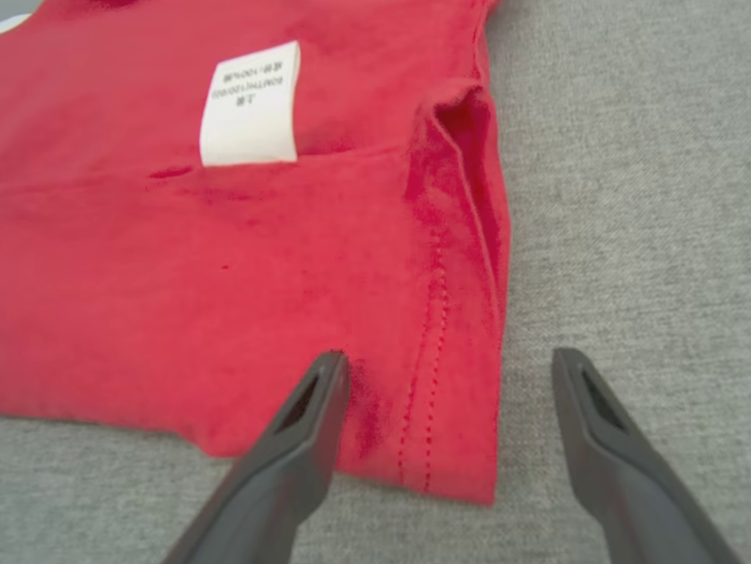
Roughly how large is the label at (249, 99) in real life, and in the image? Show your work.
True size ~ 3.1 cm
Opposite edges: (247, 163), (251, 53)
Apparent size = sqrt((251 - 247)**2 + (163 - 53)**2) = 110 px
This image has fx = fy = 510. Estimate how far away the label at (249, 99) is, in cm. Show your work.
Distance = focal length * true size / apparent size = 510 * 3.1 / 110 = 14.4 cm
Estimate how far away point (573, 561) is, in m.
0.092
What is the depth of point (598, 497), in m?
0.080
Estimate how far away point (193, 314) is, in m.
0.132
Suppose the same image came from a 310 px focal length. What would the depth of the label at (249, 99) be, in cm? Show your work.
Distance = focal length * true size / apparent size = 310 * 3.1 / 110 = 8.7 cm
